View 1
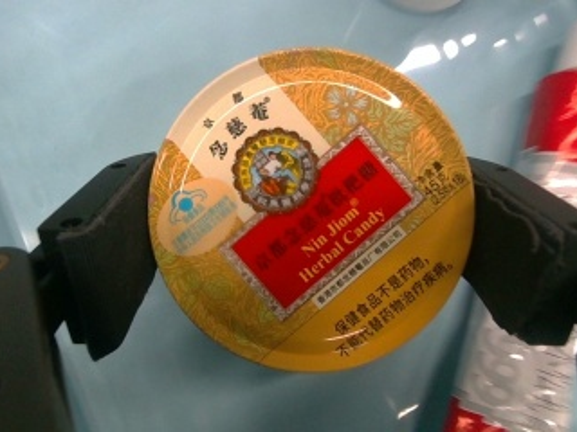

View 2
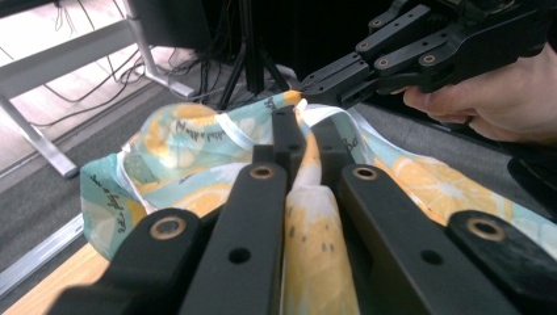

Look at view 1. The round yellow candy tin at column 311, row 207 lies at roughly 7.5cm from the camera.
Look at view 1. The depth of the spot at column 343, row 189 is 7.5cm.
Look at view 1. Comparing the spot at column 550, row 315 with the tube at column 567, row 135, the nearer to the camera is the spot at column 550, row 315.
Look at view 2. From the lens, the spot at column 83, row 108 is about 163.6cm away.
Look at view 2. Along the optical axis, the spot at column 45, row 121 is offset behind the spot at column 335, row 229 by 147.6cm.
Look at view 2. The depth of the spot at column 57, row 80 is 181.1cm.
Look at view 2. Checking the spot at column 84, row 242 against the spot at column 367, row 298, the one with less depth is the spot at column 367, row 298.
